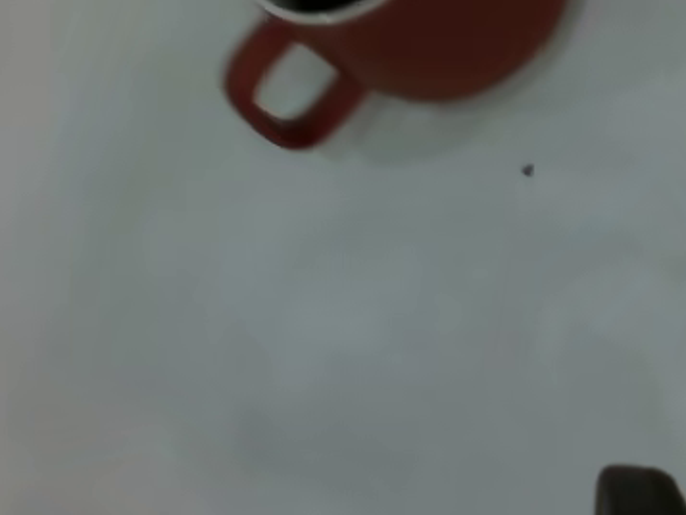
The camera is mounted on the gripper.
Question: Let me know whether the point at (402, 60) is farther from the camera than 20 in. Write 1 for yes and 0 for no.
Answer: 0

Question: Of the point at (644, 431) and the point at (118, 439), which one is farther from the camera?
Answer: the point at (118, 439)

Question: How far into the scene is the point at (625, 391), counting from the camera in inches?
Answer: 14.6 in

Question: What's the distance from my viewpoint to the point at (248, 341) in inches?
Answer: 17.7 in

